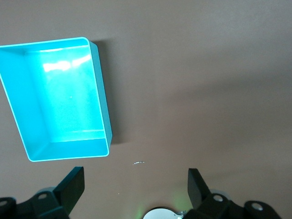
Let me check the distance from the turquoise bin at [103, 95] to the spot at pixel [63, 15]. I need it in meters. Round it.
0.25 m

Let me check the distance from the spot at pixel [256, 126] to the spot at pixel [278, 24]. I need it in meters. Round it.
0.31 m

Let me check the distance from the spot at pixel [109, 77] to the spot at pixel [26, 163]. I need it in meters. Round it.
0.45 m

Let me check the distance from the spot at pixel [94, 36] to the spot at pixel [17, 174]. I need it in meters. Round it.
0.58 m

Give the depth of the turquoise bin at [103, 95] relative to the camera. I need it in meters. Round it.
0.53 m

